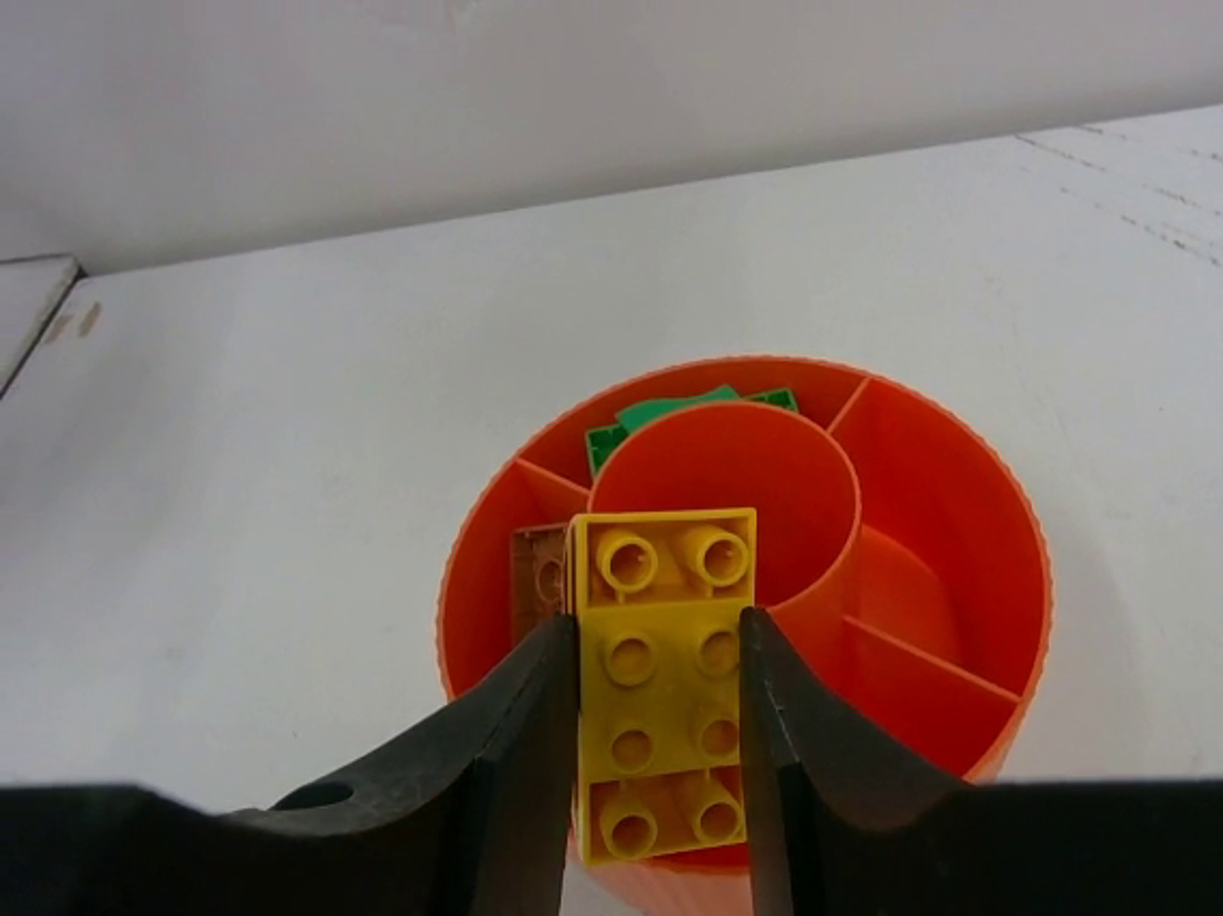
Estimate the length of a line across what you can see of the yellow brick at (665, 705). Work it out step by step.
Actual span ≈ 6.0 cm
Endpoints: (659, 512), (671, 851)
Span in pixels = √((671 − 659)² + (851 − 512)²) = 339 px
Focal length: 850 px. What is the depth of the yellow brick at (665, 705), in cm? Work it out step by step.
Distance = focal length × actual span / span in pixels = 850 × 6.0 / 339 = 15.0 cm
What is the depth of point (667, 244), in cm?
45.6
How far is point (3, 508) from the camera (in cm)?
39.8
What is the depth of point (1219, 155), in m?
0.442
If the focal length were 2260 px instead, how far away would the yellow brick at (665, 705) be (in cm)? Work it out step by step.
Distance = focal length × actual span / span in pixels = 2260 × 6.0 / 339 = 40.0 cm
